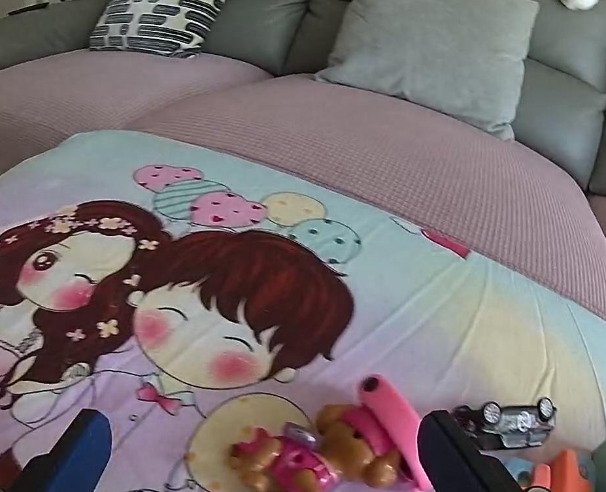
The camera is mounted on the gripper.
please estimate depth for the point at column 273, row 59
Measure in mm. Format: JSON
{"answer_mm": 980}
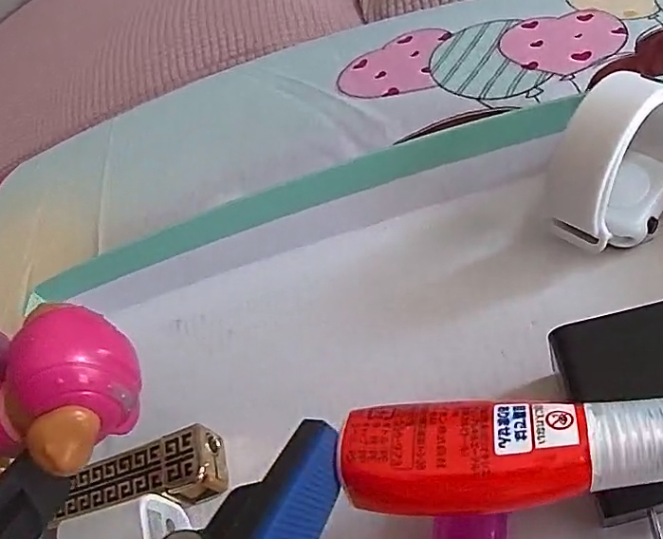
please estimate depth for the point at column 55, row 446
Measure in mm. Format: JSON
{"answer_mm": 131}
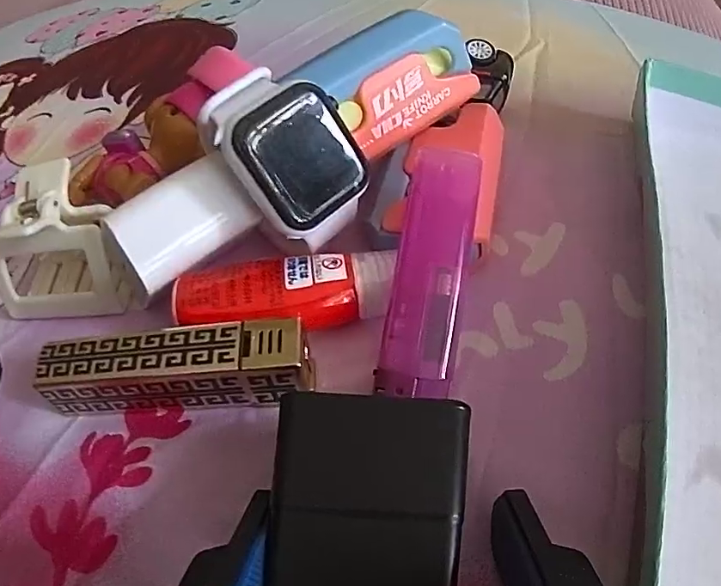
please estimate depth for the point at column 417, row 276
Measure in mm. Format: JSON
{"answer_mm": 141}
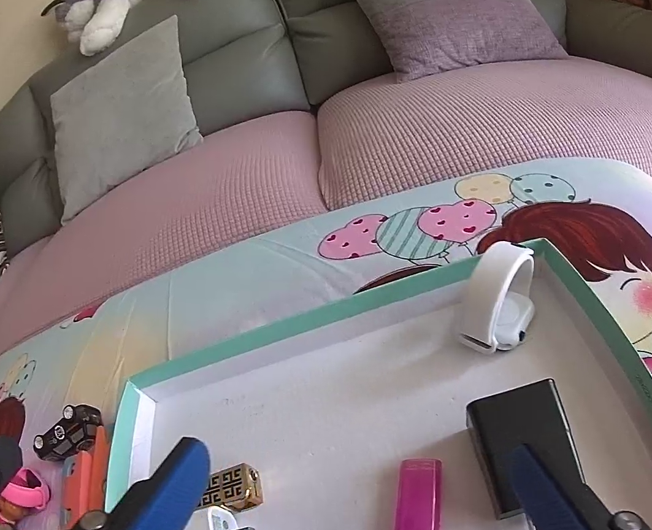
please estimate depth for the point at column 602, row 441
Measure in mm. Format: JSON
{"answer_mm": 130}
